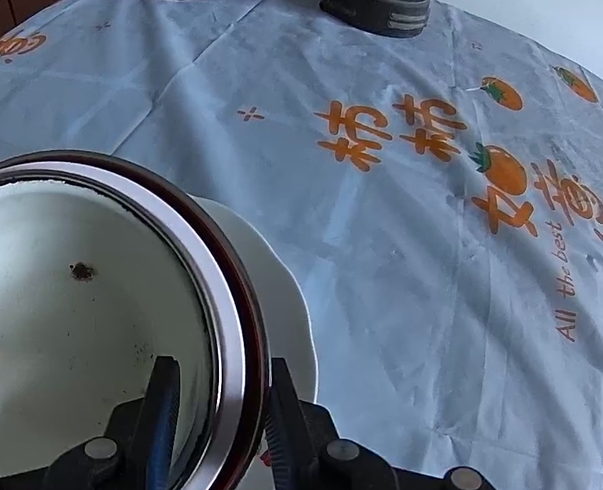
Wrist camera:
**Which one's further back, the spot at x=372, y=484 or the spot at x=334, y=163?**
the spot at x=334, y=163

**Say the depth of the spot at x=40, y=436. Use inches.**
approximately 4.4 inches

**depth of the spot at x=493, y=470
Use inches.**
approximately 7.0 inches

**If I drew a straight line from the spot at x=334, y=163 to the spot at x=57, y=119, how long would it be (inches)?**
approximately 8.7 inches

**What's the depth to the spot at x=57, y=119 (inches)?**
approximately 11.1 inches

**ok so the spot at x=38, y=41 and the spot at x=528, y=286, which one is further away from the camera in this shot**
the spot at x=38, y=41

